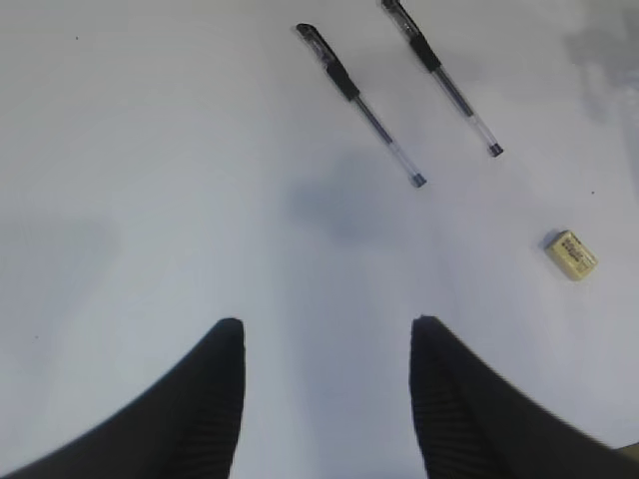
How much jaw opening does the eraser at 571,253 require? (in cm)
2.3 cm
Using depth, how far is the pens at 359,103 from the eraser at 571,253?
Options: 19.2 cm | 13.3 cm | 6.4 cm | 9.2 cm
19.2 cm
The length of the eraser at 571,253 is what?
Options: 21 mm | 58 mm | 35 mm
35 mm
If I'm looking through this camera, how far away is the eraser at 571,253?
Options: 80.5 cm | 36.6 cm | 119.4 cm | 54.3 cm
36.6 cm
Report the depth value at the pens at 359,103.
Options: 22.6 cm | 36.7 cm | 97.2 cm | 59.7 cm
36.7 cm
